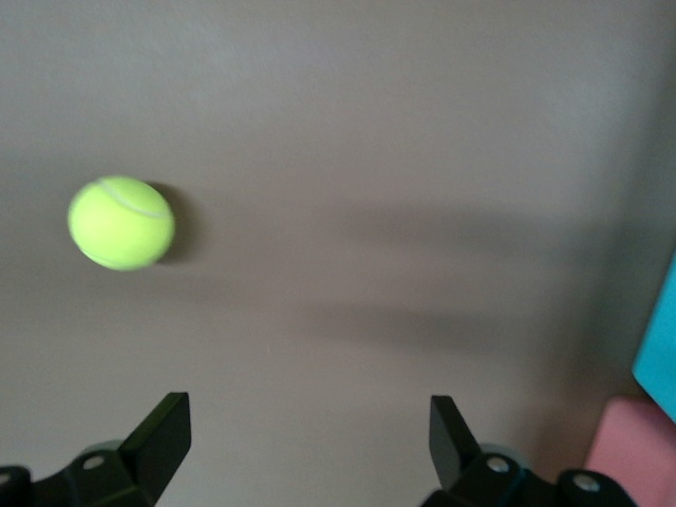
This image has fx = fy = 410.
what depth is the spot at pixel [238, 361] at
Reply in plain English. The camera is separated from the spot at pixel [238, 361] by 33.2 cm.
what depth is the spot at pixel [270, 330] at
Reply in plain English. The camera is separated from the spot at pixel [270, 330] by 32.5 cm.
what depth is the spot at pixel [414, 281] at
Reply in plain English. The camera is separated from the spot at pixel [414, 281] by 31.4 cm.
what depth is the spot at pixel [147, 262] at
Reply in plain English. The camera is separated from the spot at pixel [147, 262] by 30.2 cm.
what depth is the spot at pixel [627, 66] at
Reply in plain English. The camera is separated from the spot at pixel [627, 66] by 27.1 cm.
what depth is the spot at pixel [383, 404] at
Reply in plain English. The camera is separated from the spot at pixel [383, 404] by 34.1 cm.
